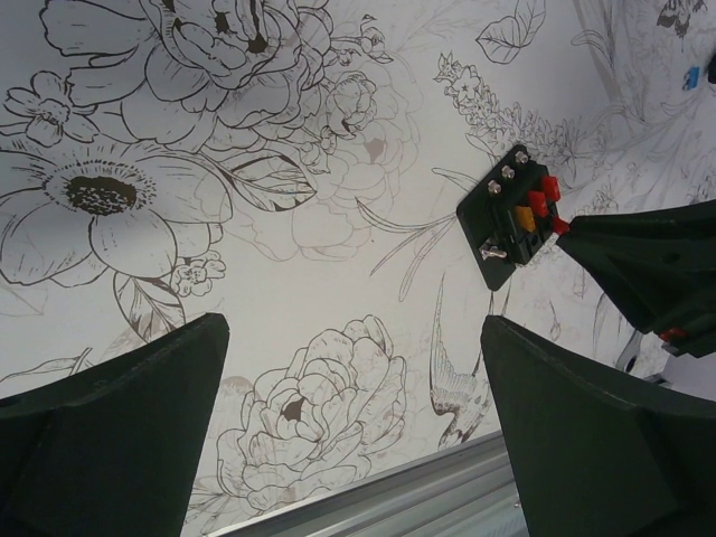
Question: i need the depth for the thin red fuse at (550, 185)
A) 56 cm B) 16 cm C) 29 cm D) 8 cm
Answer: C

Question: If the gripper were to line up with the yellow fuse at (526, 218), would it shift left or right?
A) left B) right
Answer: B

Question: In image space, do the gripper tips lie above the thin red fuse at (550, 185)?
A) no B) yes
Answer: A

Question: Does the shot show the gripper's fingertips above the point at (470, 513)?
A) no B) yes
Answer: B

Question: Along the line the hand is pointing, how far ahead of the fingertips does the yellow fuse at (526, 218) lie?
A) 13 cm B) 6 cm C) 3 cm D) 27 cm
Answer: A

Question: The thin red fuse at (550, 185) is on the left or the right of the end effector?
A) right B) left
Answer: A

